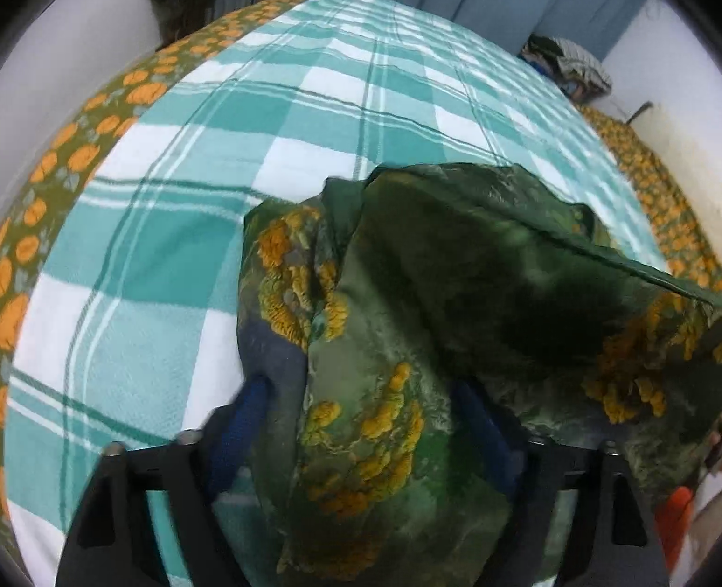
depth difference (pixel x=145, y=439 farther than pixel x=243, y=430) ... 33 mm
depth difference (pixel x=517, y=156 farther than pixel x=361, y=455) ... 266 mm
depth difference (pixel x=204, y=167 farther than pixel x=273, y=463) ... 101 mm
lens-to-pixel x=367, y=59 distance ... 359 mm
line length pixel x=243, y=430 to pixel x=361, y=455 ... 42 mm
